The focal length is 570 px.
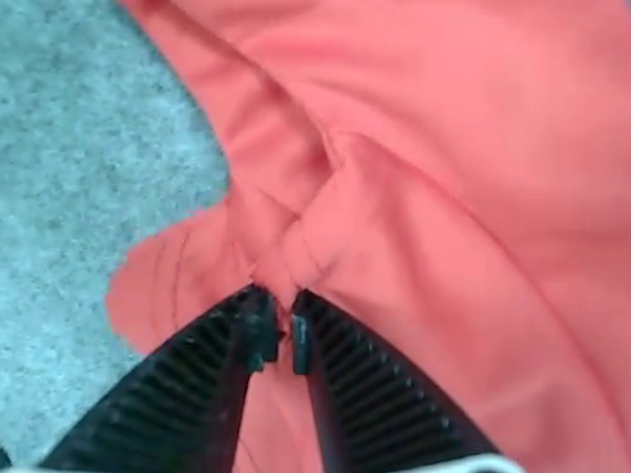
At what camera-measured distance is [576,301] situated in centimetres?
15.1

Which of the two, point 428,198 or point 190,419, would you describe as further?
point 428,198

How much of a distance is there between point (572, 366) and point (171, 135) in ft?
0.404

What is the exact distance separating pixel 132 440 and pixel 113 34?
0.096 meters

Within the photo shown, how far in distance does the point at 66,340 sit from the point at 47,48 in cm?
8.6

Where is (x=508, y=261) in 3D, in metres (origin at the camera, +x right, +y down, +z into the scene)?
(0.050, 0.006, 0.147)

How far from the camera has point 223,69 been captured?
0.135 metres

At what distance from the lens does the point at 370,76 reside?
0.436 feet

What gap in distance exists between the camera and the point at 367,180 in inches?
5.48

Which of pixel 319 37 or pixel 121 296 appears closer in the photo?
pixel 319 37

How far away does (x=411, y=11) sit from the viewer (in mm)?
128

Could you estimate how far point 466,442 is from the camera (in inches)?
3.43

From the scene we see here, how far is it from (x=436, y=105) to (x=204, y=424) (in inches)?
3.44

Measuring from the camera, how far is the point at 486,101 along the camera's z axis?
133mm

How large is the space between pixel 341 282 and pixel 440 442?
0.062 m

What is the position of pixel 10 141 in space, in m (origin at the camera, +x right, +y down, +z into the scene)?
(-0.079, -0.025, 0.148)

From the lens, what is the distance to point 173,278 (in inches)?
6.14

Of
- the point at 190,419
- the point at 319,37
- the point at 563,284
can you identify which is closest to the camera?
the point at 190,419

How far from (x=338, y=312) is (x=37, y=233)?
9.2cm

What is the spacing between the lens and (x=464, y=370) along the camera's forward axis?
0.154 m

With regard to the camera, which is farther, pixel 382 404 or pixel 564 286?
pixel 564 286

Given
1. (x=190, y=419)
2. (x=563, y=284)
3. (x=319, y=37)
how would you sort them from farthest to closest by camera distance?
(x=563, y=284)
(x=319, y=37)
(x=190, y=419)

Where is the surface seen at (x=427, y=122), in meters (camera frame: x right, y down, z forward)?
(0.027, -0.027, 0.136)
